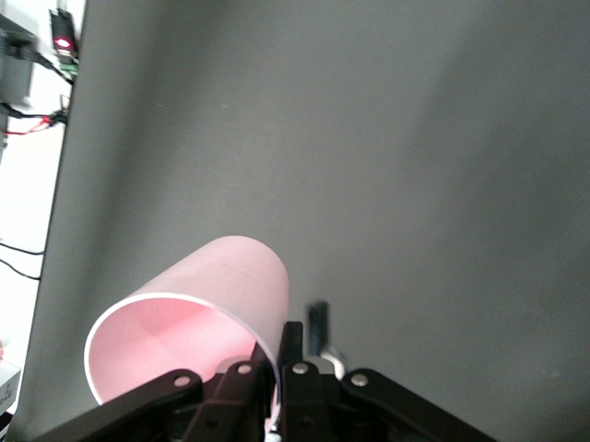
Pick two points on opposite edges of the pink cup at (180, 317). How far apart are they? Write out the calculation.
Real span: about 9.3 cm
Edges: (90, 331), (286, 302)
Span in pixels = sqrt((286 - 90)^2 + (331 - 302)^2) = 198 px
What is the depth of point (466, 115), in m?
0.50
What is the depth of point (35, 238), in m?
0.73
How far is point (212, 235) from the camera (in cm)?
64.7
